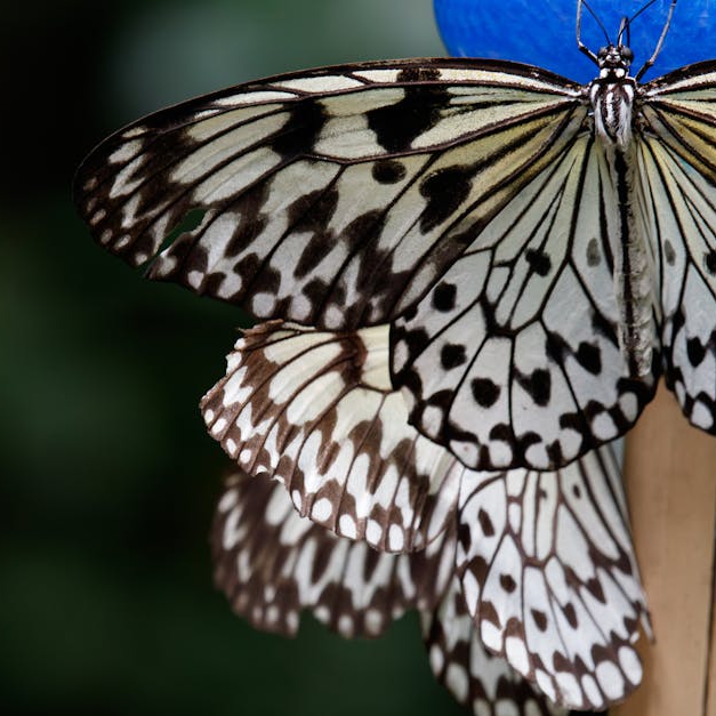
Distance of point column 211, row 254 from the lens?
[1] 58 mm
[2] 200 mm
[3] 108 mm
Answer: [2] 200 mm
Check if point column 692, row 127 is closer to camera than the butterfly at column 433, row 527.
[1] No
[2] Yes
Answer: [2] Yes
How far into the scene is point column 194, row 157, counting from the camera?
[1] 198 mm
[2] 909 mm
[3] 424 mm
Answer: [1] 198 mm
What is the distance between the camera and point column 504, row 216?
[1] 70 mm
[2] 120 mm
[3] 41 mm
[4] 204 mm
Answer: [4] 204 mm
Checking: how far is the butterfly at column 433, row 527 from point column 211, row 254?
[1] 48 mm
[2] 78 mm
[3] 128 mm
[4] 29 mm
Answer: [1] 48 mm
